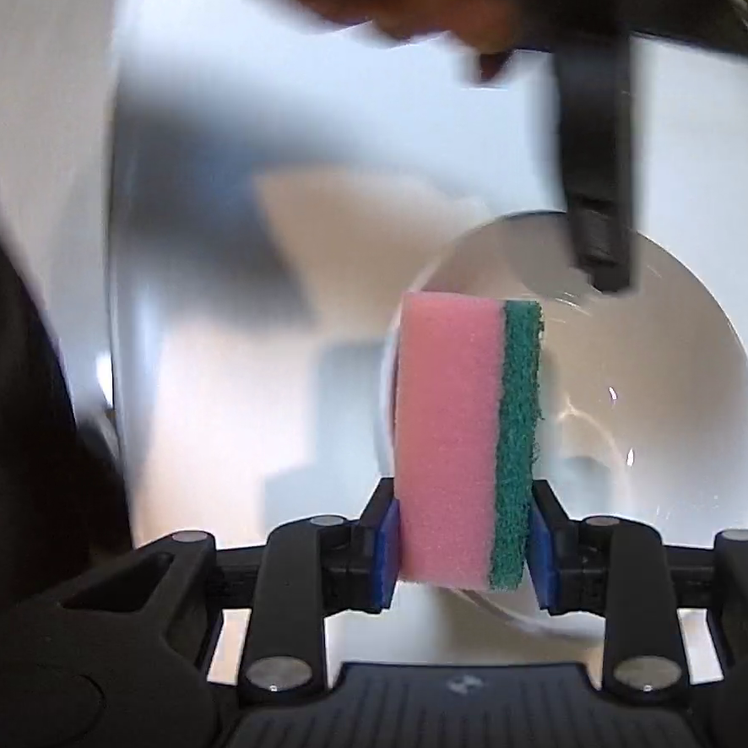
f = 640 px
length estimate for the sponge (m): 0.060
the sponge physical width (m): 0.028
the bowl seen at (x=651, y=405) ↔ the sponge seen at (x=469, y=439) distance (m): 0.192
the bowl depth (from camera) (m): 0.295
